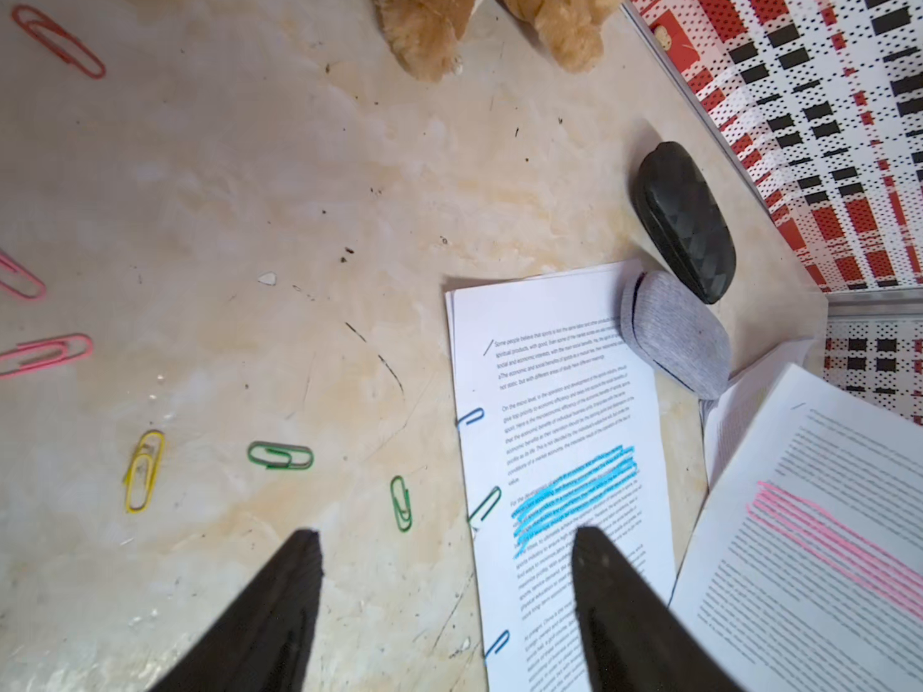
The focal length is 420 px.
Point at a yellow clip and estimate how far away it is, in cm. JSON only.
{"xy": [147, 450], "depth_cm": 16.3}
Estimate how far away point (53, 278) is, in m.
0.149
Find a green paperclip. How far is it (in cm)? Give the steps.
Location: (272, 450)
Endpoints: (247, 453), (313, 460)
Size in pixels = sqrt((313 - 247)^2 + (460 - 453)^2) = 66 px
Real size: about 2.9 cm
Distance = focal length * real size / size in pixels = 420 * 2.9 / 66 = 18.5 cm
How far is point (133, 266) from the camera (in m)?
0.162
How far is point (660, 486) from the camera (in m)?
0.370
